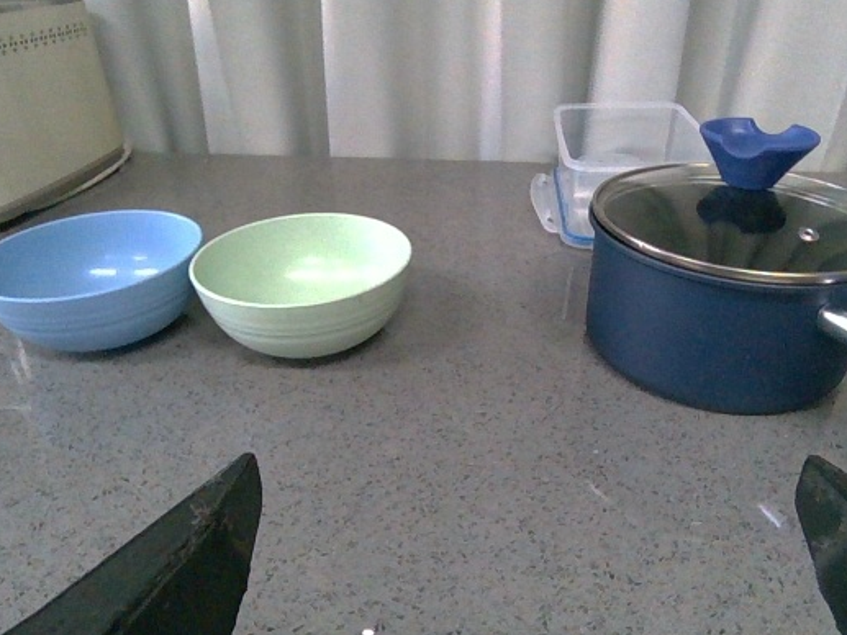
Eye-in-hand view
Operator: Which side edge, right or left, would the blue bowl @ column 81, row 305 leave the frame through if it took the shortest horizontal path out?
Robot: left
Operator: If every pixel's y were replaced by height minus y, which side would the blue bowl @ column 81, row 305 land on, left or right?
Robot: left
